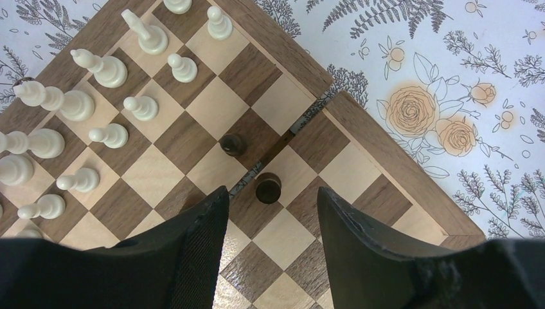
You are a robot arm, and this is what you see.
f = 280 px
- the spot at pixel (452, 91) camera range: 21 cm.
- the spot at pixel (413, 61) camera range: 21 cm.
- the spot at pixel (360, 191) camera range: 18 cm.
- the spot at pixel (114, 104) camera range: 18 cm.
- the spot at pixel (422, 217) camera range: 19 cm.
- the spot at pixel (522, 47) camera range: 21 cm.
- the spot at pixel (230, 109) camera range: 18 cm.
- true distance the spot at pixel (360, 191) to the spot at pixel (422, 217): 5 cm.
